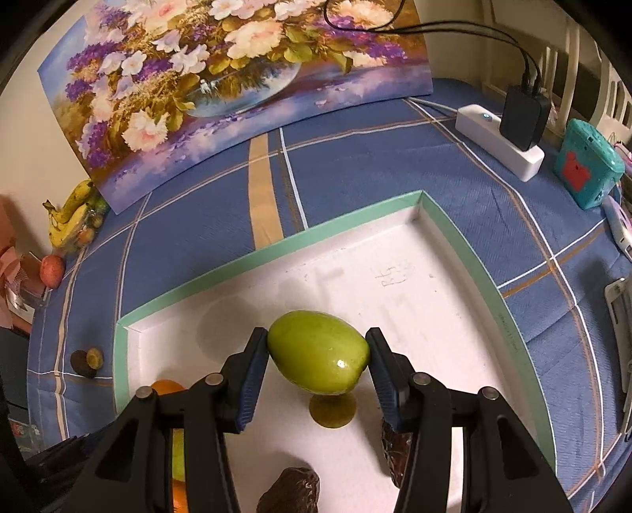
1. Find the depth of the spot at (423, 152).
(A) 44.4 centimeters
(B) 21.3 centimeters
(B) 21.3 centimeters
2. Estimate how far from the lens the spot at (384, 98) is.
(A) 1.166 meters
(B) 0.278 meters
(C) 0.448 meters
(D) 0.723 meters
(B) 0.278 meters
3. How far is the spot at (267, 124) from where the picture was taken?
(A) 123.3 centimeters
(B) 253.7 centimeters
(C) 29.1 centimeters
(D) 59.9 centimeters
(C) 29.1 centimeters
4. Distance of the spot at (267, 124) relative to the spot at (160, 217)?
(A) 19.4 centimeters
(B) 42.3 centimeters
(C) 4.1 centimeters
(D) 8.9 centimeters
(A) 19.4 centimeters
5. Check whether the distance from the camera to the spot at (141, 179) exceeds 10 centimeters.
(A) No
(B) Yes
(B) Yes
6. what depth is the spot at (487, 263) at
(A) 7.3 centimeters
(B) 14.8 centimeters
(B) 14.8 centimeters
